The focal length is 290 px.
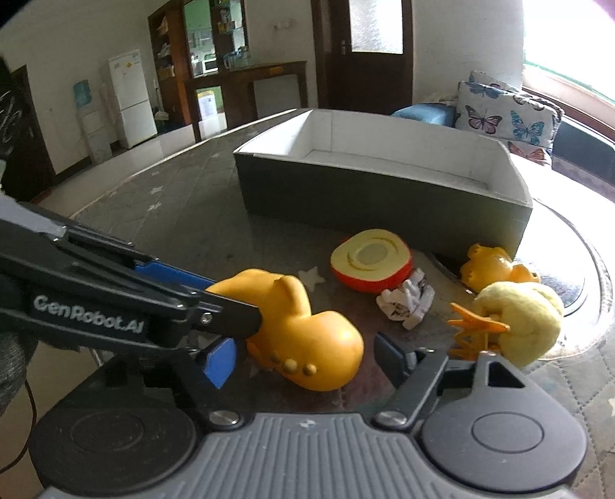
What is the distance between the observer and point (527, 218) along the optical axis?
17.4 cm

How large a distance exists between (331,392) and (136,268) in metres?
0.133

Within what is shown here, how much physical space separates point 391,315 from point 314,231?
0.122 metres

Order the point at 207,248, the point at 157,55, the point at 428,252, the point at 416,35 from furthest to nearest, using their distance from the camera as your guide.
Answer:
the point at 157,55 → the point at 416,35 → the point at 207,248 → the point at 428,252

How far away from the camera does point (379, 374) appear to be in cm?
16.3

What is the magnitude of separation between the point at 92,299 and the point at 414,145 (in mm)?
397

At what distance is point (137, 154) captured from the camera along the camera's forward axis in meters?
3.057

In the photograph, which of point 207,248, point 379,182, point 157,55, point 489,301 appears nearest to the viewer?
point 489,301

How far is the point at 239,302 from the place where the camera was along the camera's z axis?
0.451 ft

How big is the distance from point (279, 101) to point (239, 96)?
44.4 cm

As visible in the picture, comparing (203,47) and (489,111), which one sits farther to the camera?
(203,47)

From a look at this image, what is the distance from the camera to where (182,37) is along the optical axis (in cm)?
289.2

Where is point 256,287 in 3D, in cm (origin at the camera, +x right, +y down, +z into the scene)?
(-2.9, 1.3, 16.4)

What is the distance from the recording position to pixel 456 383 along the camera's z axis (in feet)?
0.256

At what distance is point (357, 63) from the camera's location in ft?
6.416

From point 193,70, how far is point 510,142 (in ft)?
14.206

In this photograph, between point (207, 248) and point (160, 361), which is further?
point (207, 248)

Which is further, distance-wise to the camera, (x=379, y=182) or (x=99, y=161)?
(x=99, y=161)

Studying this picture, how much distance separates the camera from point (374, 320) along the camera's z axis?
0.194 meters

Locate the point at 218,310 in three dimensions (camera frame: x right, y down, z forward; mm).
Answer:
(-40, 20, 123)

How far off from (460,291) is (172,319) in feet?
0.684

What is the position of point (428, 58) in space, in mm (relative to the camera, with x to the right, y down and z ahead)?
(830, -1419, 1441)

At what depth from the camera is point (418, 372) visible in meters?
0.077
